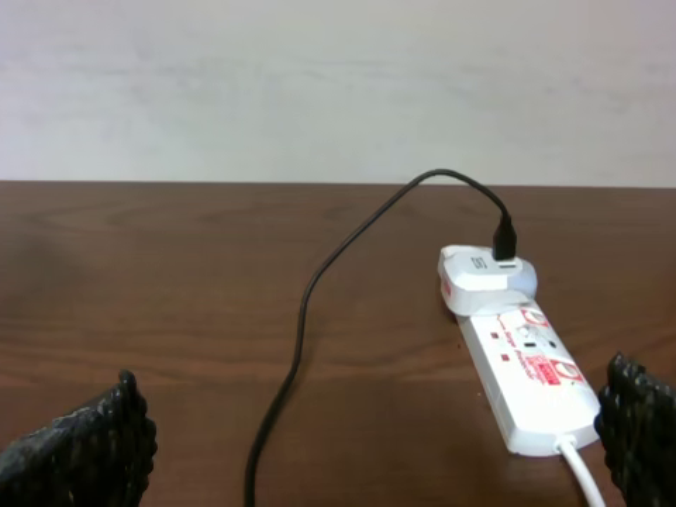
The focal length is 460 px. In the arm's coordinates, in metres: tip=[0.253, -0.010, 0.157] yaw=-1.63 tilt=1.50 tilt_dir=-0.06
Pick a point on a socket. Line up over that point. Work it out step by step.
Socket: at (524, 373)
Where the gripper would land: below the image
Offset right in the image ≈ 0.108 m
Offset up in the image ≈ 0.155 m
Image right, in the arm's axes = (cos(yaw), sin(yaw)) = (cos(-1.63), sin(-1.63)) = (-0.059, -0.998)
Image up, in the arm's axes = (-sin(yaw), cos(yaw)) = (0.998, -0.059)
Move = offset right · image right + offset up · image up = 0.108 · (-0.059, -0.998) + 0.155 · (0.998, -0.059) = (0.148, -0.117) m
Target = tip + move = (0.253, -0.010) + (0.148, -0.117) = (0.401, -0.127) m
Distance to move = √(0.148² + (-0.117)²) = 0.189 m
Already lined up (within 0.02 m)? 0.189 ≥ 0.02, so no
